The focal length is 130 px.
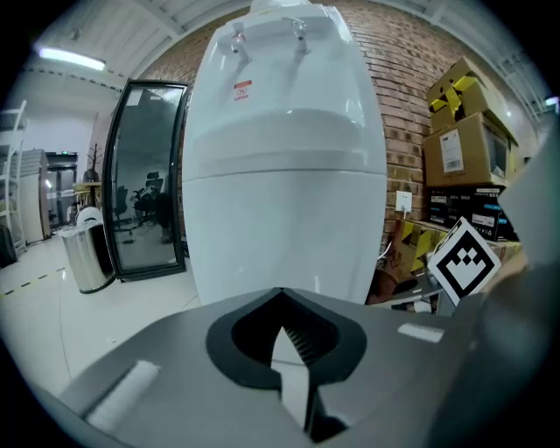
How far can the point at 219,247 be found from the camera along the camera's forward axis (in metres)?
0.18

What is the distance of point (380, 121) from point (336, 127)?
0.06 meters

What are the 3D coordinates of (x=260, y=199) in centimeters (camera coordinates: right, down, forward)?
(-2.3, -2.9, 15.8)

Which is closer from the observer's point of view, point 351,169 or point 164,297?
point 351,169

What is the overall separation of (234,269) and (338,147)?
209 mm

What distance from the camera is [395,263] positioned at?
16.77 inches

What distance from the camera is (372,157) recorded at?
12.2 centimetres

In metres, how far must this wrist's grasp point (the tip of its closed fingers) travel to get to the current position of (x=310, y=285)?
0.07

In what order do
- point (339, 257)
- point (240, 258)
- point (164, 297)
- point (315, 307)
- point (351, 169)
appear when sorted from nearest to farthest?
point (315, 307), point (351, 169), point (339, 257), point (240, 258), point (164, 297)

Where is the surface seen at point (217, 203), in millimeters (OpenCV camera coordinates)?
(-85, -28, 172)

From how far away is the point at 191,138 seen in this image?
0.17 m

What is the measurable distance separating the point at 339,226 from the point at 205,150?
20.7 cm

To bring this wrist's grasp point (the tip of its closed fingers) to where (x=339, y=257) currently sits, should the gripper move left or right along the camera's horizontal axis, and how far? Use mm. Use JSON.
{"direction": "right", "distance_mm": 65}

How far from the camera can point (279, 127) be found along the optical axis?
0.14m

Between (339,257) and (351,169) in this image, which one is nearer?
(351,169)

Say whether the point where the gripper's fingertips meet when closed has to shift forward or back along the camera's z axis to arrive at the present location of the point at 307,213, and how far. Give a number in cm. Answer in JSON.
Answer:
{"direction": "forward", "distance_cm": 3.9}

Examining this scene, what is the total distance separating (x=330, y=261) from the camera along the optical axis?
0.15 meters

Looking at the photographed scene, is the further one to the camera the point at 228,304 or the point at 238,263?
the point at 238,263

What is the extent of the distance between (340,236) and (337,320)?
104 millimetres

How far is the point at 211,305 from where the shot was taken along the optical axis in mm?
72

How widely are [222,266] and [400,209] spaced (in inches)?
26.91

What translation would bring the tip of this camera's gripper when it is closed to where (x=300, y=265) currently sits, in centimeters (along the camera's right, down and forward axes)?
(1.9, 0.0, 5.3)

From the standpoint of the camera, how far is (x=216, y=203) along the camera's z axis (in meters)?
0.17

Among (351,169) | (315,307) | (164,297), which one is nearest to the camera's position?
(315,307)

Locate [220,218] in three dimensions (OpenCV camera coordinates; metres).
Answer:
(-0.081, -0.007, 0.175)

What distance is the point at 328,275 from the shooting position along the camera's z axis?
0.16m

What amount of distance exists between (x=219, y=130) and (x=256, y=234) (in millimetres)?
156
